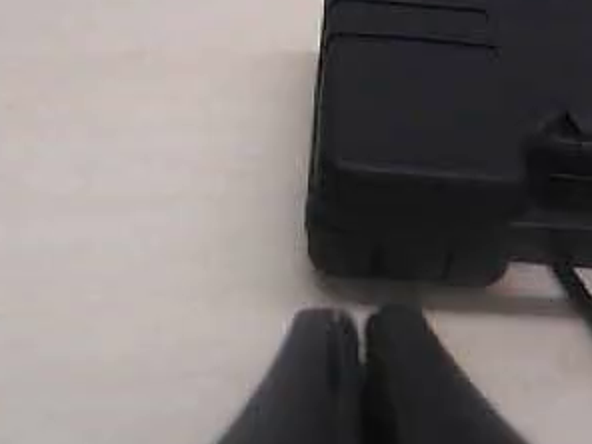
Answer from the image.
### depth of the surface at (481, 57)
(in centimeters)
42.8 cm.

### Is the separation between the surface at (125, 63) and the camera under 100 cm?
Yes.

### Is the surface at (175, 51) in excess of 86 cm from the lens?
No.

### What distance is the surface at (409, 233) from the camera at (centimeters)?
37.5 cm.

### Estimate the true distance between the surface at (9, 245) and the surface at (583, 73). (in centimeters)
25.6 cm.

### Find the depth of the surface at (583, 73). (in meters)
0.420 m.

